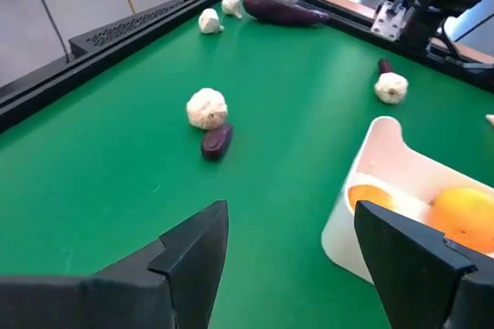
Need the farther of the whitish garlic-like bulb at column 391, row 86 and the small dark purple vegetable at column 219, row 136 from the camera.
The whitish garlic-like bulb
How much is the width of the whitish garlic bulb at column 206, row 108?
0.043 metres
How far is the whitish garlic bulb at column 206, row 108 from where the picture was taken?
0.321 metres
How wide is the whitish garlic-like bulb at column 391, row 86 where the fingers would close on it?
0.045 metres
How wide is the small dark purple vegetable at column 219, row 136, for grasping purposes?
0.026 metres
